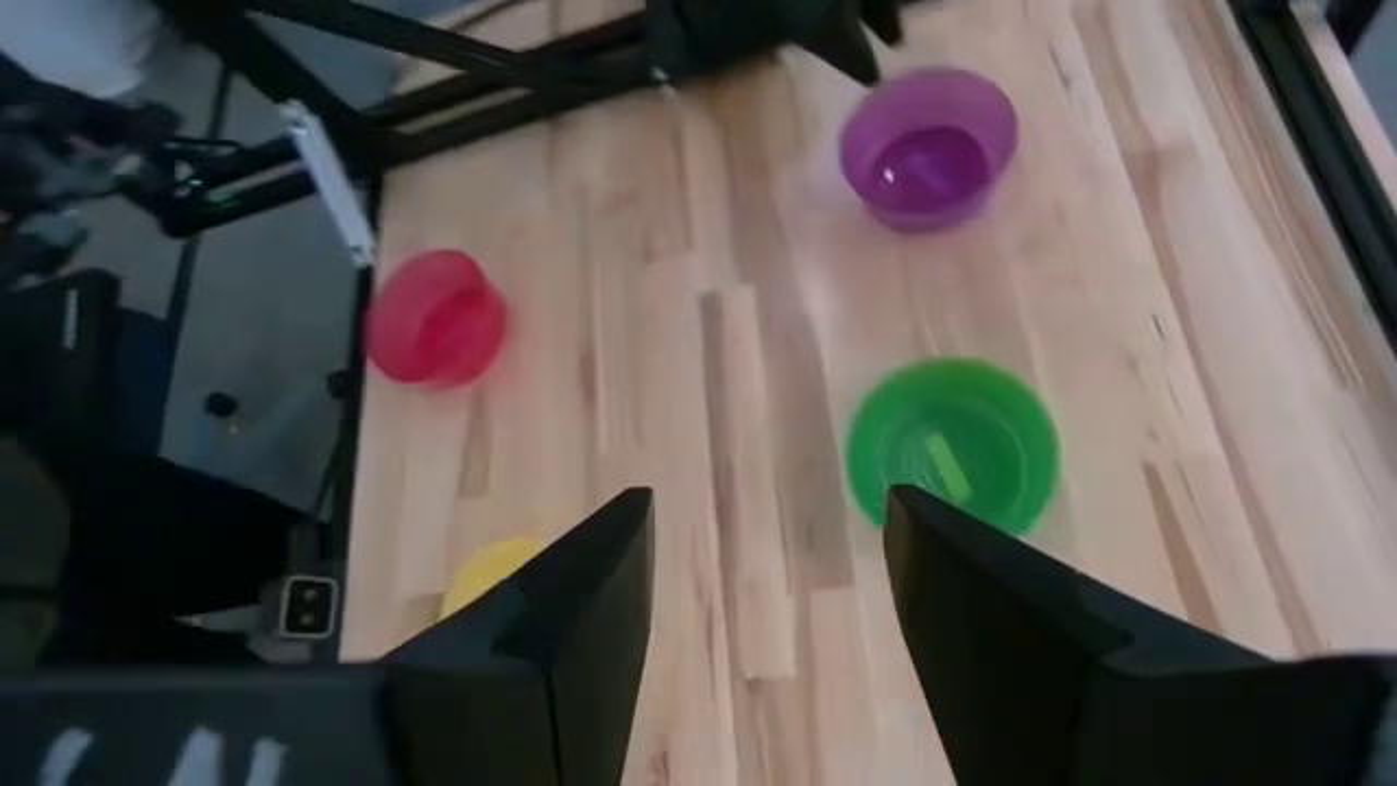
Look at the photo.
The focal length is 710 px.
Any idea how wide the purple plastic bowl located at (928, 140) is?
=> ~12.2 cm
Now determine: the green bowl located at (952, 435) or the purple plastic bowl located at (928, 140), which is farther from the camera?
=> the purple plastic bowl
Calculate the distance from the green bowl located at (952, 435) to the purple plastic bowl located at (928, 140).
=> ~23.9 cm
